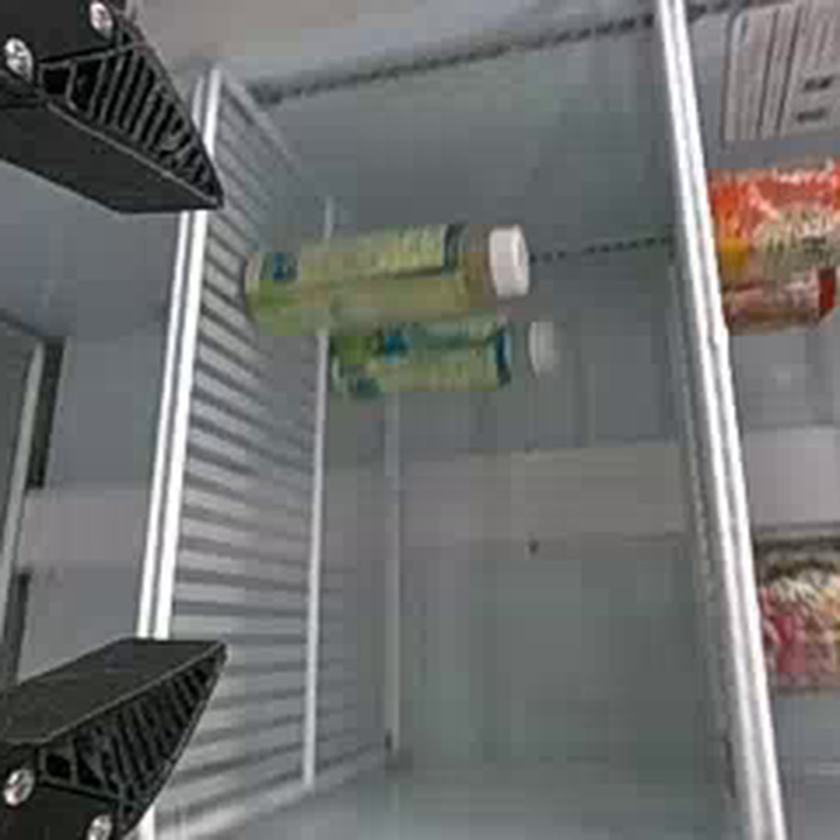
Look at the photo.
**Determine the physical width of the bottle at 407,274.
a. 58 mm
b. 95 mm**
a

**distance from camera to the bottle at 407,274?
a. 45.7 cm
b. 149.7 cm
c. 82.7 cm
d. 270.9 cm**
a

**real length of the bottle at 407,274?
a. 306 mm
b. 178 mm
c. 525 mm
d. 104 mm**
b

